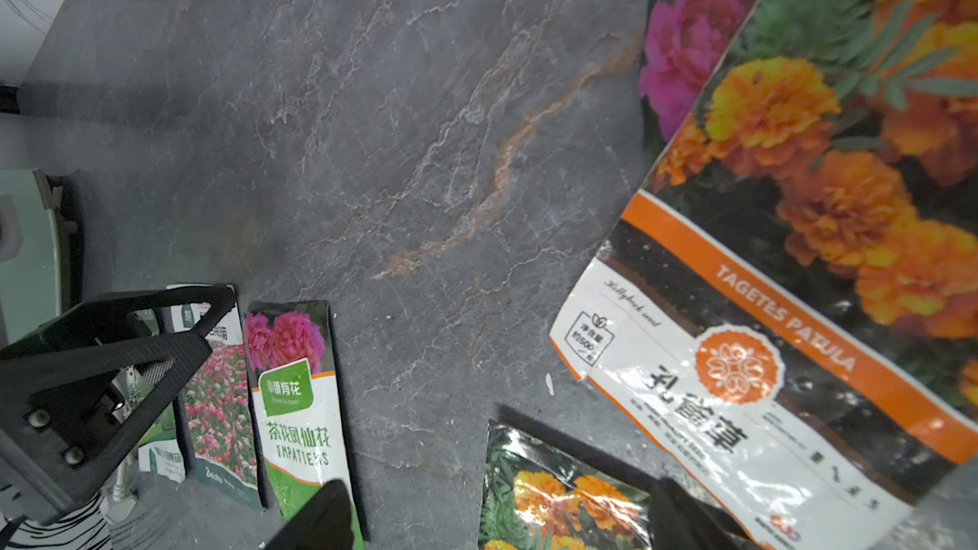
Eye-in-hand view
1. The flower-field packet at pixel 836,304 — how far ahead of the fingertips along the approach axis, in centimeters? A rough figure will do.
4cm
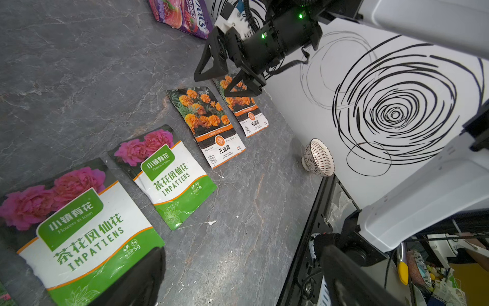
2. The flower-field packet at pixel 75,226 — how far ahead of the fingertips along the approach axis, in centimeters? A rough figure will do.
8cm
